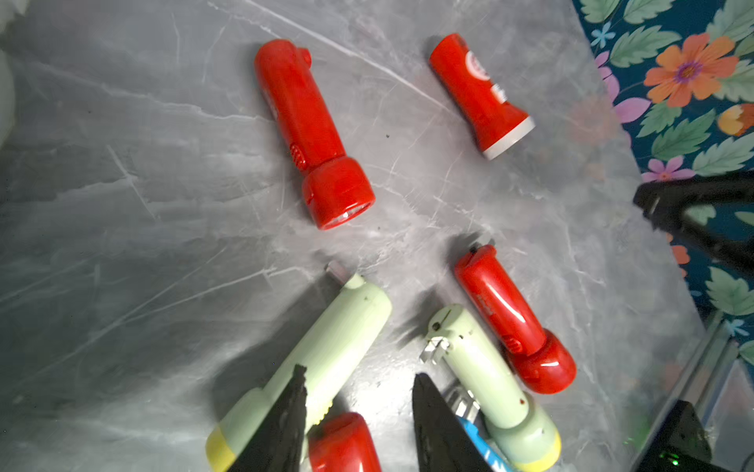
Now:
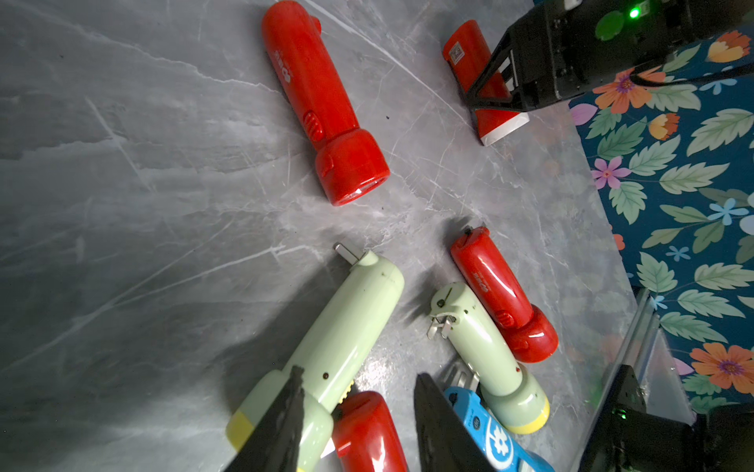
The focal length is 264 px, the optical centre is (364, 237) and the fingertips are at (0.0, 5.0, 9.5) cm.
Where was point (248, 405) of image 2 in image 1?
[230, 418]
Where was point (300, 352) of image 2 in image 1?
[282, 371]
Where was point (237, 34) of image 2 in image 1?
[238, 73]
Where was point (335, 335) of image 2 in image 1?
[313, 358]
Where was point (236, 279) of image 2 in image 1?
[229, 299]
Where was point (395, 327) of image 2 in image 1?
[388, 348]
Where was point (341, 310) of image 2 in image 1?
[323, 332]
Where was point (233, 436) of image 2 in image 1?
[211, 448]
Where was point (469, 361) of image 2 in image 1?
[468, 387]
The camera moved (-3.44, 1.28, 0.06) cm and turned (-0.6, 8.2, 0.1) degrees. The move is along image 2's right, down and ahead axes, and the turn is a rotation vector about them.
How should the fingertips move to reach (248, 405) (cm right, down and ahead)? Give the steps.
Match in image 1: (230, 418)
Lens distortion: small
Corrected for the turn = (230, 418) rotated by (0.6, -8.2, -0.1) degrees = (180, 430)
Shift in x = 180 − 248 = -68 px
Pixels from centre = 180 − 364 = -184 px
Depth = (focal length × move right − pixels from centre × move ahead) ÷ shift = (264 × (-3.44) − (-184) × 0.06) ÷ (-68) = (-908.16 − (-11.04)) ÷ (-68) = -897.12 ÷ (-68) = 13.2 cm
Right of the camera ≈ -5.8 cm
Down from the camera ≈ 7.9 cm
From the fingertips = (right, down, depth) − fingertips = (-5.8, 7.9, 13.2) − (0.0, 5.0, 9.5) = (-5.8, 2.9, 3.7) cm
Would the fingertips close on that exact spot? no
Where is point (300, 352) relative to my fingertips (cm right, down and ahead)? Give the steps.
Match in image 1: (282, 371)
Lens distortion: small
Corrected for the turn = (282, 371) rotated by (0.6, -8.2, -0.1) degrees = (239, 375)
Shift in x = 239 − 300 = -61 px
Pixels from centre = 239 − 364 = -125 px
Depth = (focal length × move right − pixels from centre × move ahead) ÷ shift = (264 × (-3.44) − (-125) × 0.06) ÷ (-61) = (-908.16 − (-7.5)) ÷ (-61) = -900.66 ÷ (-61) = 14.8 cm
Right of the camera ≈ -3.6 cm
Down from the camera ≈ 6.0 cm
From the fingertips = (right, down, depth) − fingertips = (-3.6, 6.0, 14.8) − (0.0, 5.0, 9.5) = (-3.6, 1.0, 5.3) cm
Would the fingertips close on that exact spot? no
